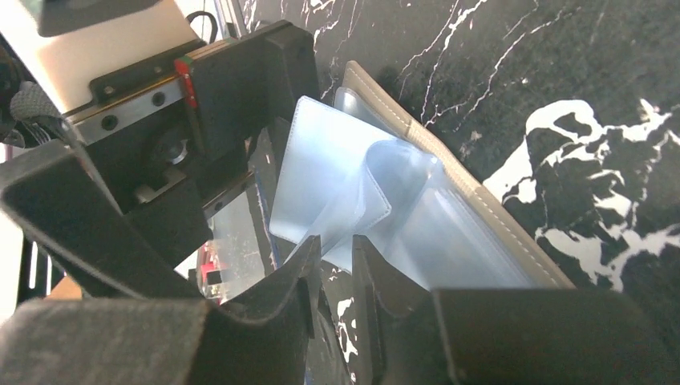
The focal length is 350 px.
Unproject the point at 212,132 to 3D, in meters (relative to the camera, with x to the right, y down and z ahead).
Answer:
(-0.058, -0.029, 0.158)

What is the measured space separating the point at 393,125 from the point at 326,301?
17.5cm

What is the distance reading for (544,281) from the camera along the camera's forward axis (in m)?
0.112

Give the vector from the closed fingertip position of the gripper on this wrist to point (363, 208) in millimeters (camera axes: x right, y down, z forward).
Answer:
(12, -14, 0)

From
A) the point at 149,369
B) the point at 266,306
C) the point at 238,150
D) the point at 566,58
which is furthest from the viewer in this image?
the point at 238,150

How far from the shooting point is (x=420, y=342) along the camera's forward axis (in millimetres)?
37

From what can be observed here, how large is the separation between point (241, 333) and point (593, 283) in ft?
0.340

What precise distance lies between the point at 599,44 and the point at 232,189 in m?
0.177

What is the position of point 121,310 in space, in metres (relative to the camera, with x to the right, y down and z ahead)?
(-0.021, 0.011, 0.033)

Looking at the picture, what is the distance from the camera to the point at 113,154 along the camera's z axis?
0.135 meters

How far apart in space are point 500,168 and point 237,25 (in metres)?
0.428

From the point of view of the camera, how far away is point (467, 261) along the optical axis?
13.6 centimetres

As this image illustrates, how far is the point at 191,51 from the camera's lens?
0.468 ft

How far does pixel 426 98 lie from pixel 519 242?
0.073 m

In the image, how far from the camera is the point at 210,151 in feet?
0.532

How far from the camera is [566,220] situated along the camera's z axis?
0.344 ft

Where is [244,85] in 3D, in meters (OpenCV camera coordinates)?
(-0.044, -0.051, 0.160)

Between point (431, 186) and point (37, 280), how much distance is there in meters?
2.973

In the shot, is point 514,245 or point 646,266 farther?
point 514,245

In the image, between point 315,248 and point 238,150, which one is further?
point 238,150

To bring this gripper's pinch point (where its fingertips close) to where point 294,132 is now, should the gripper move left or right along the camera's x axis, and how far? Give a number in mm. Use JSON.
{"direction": "left", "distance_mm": 20}

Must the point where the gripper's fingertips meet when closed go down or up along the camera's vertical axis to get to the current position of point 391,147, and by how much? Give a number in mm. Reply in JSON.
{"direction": "up", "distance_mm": 40}

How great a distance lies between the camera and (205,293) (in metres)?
0.831

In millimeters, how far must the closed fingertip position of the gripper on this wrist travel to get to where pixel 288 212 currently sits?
45

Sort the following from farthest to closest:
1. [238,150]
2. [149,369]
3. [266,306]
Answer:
[238,150] > [266,306] > [149,369]

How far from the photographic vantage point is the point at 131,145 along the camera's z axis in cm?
14.0

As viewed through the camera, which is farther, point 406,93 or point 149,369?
point 406,93
